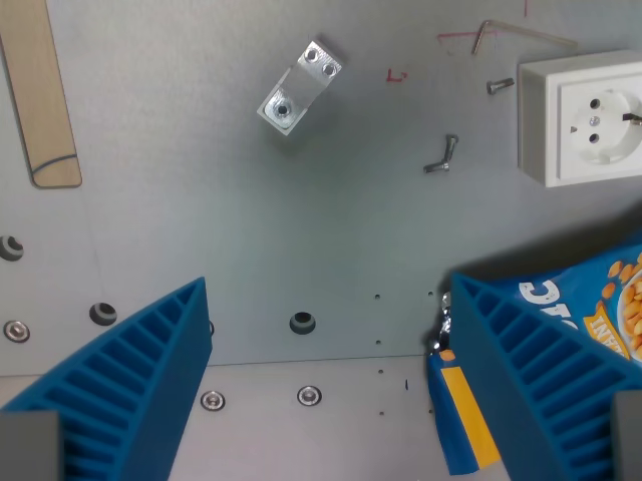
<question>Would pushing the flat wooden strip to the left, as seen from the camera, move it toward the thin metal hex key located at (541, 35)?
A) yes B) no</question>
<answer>B</answer>
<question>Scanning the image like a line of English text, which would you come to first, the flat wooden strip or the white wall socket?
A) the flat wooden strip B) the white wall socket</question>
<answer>A</answer>
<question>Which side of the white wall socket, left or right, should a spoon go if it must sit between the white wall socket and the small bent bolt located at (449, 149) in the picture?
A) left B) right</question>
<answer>A</answer>
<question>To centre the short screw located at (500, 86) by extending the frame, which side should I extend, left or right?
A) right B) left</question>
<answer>A</answer>
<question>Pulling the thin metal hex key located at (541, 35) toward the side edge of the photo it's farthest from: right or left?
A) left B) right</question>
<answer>A</answer>
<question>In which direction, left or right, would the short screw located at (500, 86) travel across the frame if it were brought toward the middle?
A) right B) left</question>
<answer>B</answer>
